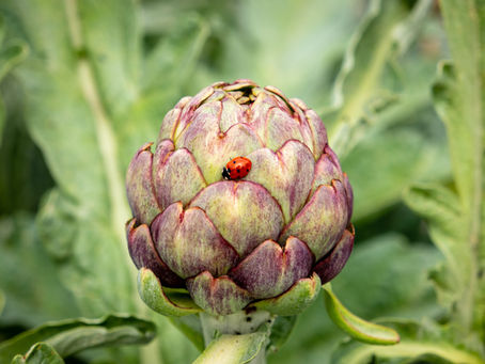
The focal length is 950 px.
**How far apart, point to point, are the ladybug at (236, 168) and the artichoke stem at (236, 327)? Use m.**
0.050

**Is the point at (364, 91) more remote from the camera than the artichoke stem at (236, 327)?**
Yes

**How far from the camera would you say the ladybug at (236, 168) is? Use m.**
0.233

**Distance of the artichoke at (237, 215) from the lens? Use m.**
0.233

